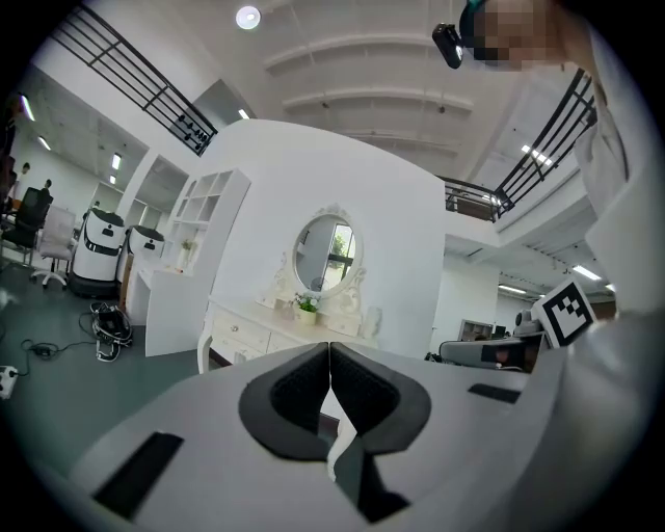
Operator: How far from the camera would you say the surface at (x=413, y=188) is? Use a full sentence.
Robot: The estimated depth of the surface at (x=413, y=188) from the camera is 41.9in.
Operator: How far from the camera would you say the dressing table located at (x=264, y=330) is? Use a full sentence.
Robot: The estimated depth of the dressing table located at (x=264, y=330) from the camera is 26.2in.
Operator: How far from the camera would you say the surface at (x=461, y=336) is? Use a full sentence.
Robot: The estimated depth of the surface at (x=461, y=336) from the camera is 105.2in.
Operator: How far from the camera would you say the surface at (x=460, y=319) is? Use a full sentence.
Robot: The estimated depth of the surface at (x=460, y=319) from the camera is 108.7in.
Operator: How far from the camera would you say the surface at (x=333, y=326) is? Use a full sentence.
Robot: The estimated depth of the surface at (x=333, y=326) from the camera is 34.0in.
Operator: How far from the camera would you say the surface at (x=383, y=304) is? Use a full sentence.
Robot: The estimated depth of the surface at (x=383, y=304) from the camera is 36.9in.
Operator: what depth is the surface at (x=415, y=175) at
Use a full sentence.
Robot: Along the camera's viewing axis, the surface at (x=415, y=175) is 42.8in out.
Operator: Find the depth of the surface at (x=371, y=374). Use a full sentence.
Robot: Judging by eye, the surface at (x=371, y=374) is 2.6in from the camera.
